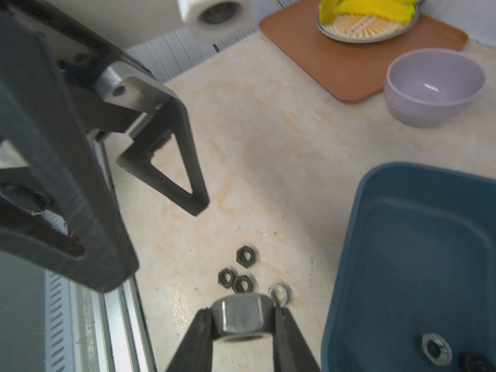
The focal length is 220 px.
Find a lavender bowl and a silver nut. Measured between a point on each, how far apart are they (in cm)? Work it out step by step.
Lavender bowl: at (434, 81), depth ≈ 34.8 cm
Silver nut: at (241, 312), depth ≈ 8.1 cm
Gap across the image ≈ 35.6 cm
Depth gap = 34.8 − 8.1 = 26.7 cm
Total distance = √(gap across the image² + depth gap²) = √(35.6² + 26.7²) = 44.5 cm
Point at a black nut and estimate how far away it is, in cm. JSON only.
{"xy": [246, 254], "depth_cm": 30.7}
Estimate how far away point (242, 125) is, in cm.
42.8
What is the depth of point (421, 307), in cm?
23.5
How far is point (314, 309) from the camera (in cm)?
25.7
